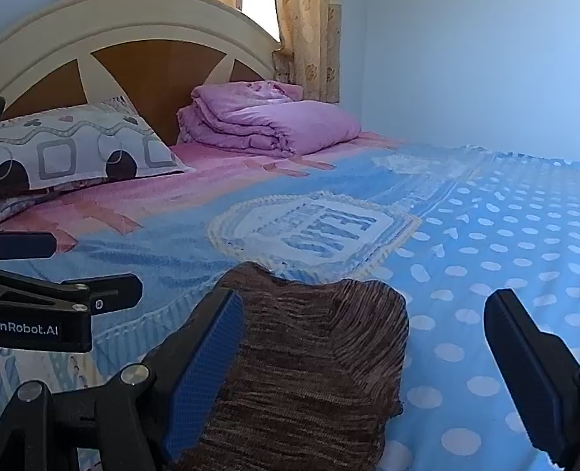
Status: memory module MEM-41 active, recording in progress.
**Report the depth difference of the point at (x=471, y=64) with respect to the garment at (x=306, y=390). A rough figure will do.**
My estimate is 167 cm.

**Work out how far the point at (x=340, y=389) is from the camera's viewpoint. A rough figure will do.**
Around 27 cm.

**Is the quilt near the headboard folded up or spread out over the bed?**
It is folded up in a pile.

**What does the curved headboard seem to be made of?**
Wood

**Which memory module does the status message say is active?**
MEM-41

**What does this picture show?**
A robot gripper is positioned over a bed with a blue and pink patterned sheet, a dark brown garment, a pillow and a pink quilt.

